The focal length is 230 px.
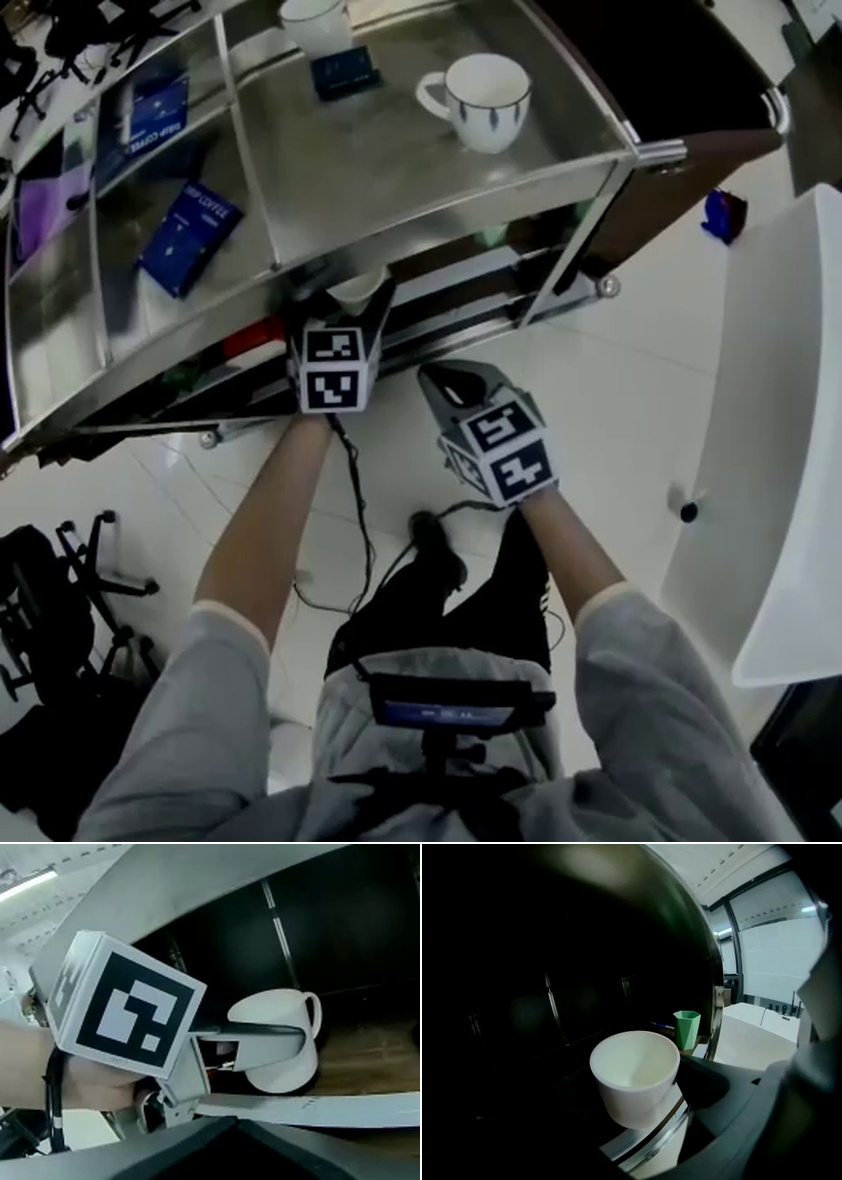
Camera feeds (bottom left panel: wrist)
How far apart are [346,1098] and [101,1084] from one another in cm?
23.8

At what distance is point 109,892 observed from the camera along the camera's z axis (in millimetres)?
203

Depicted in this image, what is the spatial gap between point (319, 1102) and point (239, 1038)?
14.8 centimetres

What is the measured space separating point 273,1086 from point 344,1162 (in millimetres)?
195

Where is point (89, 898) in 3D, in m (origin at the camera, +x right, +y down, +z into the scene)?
(-0.132, -0.120, 0.223)

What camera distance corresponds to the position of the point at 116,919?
0.695 ft

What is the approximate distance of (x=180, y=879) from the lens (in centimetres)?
16.0

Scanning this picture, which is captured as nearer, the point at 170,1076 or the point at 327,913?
the point at 170,1076

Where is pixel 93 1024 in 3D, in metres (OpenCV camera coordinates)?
(-0.061, 0.007, 0.117)

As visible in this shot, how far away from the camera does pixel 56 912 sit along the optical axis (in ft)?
13.156

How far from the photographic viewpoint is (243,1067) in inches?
6.90

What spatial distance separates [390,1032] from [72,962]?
0.385 metres

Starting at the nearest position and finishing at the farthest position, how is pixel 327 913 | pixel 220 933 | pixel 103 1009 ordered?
pixel 103 1009, pixel 327 913, pixel 220 933

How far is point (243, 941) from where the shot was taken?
2.062ft

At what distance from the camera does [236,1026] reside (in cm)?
16.9

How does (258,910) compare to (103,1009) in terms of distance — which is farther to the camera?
(258,910)

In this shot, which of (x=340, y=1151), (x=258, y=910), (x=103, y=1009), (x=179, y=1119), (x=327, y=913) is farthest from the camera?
(x=258, y=910)

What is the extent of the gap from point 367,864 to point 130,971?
55.6cm

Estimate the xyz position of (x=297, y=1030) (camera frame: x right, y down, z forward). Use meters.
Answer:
(0.076, 0.017, 0.192)

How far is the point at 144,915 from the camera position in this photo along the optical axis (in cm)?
19.2

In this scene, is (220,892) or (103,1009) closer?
(103,1009)

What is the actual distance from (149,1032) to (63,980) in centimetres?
6.7

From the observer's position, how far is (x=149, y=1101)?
179mm
